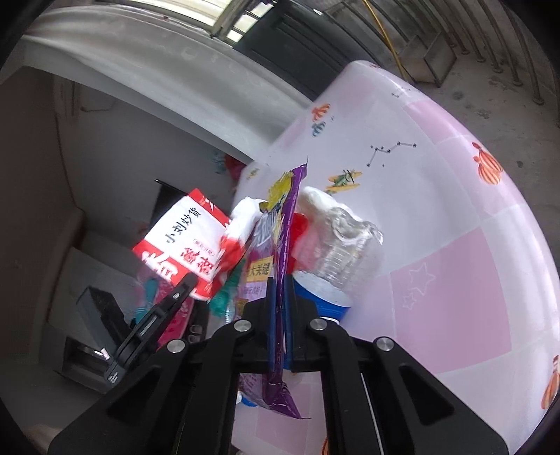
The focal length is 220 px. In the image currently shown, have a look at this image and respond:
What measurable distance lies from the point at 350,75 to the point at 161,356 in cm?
59.8

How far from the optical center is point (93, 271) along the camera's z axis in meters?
2.908

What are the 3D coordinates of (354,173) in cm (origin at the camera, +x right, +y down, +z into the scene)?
(10.5, -8.0, 27.6)

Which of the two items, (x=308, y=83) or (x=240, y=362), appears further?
(x=308, y=83)

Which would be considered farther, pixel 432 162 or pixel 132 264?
pixel 132 264

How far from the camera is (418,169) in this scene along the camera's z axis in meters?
0.188

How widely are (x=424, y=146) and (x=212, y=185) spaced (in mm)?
2210

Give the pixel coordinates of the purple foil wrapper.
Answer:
[280, 238]

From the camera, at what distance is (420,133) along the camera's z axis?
19.6 centimetres

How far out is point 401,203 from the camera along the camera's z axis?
0.639 ft

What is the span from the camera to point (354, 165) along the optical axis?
0.930 feet

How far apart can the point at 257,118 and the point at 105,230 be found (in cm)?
371.2

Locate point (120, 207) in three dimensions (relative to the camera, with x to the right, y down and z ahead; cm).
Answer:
(-223.6, -35.5, 247.4)

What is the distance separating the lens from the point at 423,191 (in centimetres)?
17.5

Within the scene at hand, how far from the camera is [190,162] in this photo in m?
1.928

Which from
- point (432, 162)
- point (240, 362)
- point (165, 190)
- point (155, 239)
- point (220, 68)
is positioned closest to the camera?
point (240, 362)

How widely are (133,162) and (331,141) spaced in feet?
7.635

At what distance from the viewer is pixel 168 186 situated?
2191 millimetres
